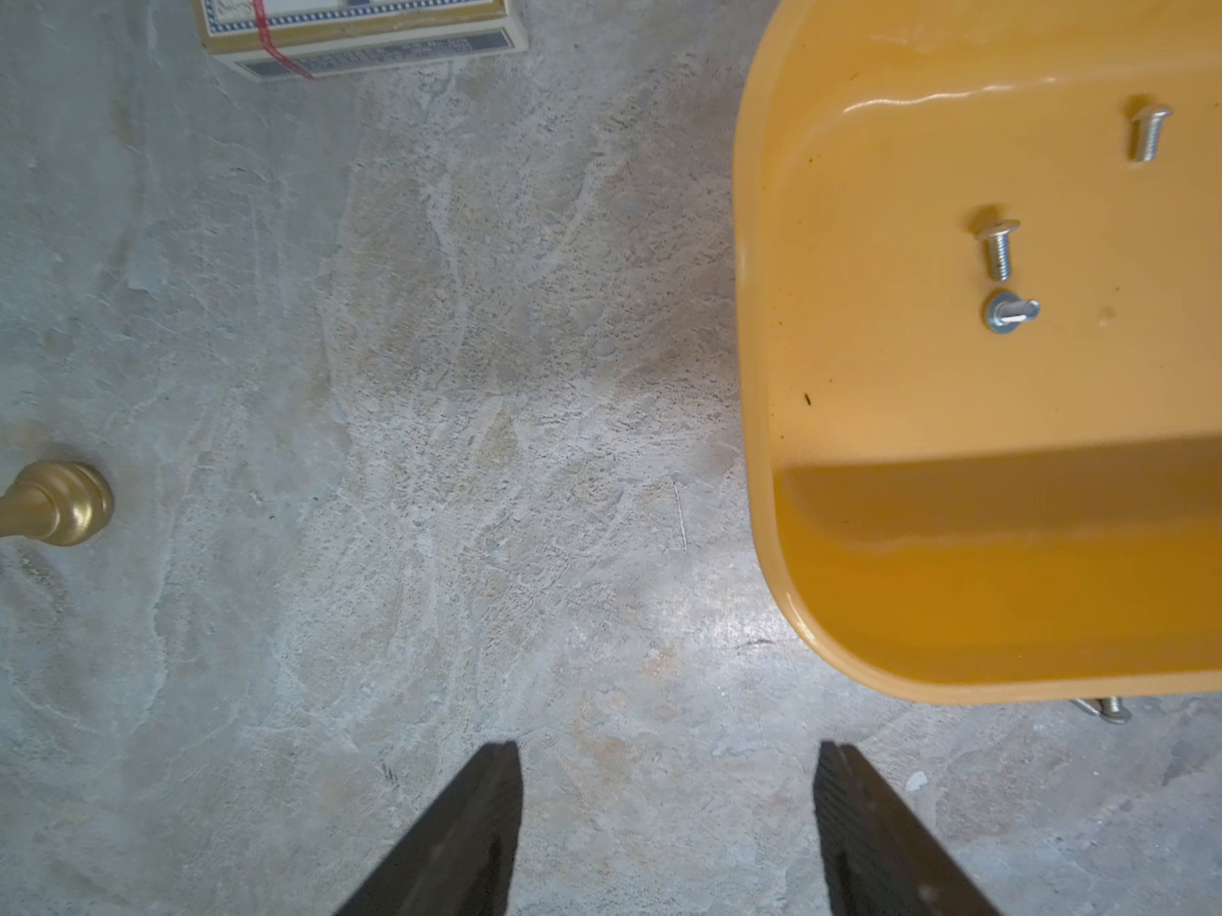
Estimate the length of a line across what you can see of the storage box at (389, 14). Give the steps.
Real span ≈ 8.8 cm
Edge pixels: (197, 14), (518, 14)
Span in the image = 518 − 197 = 321 px
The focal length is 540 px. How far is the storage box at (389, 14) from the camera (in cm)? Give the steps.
Depth = focal length × real span / span in the image = 540 × 8.8 / 321 = 14.8 cm
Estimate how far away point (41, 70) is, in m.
0.17
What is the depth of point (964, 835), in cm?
21.1
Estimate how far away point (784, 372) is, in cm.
17.7
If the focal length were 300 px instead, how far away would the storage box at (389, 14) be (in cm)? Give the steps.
Depth = focal length × real span / span in the image = 300 × 8.8 / 321 = 8.2 cm
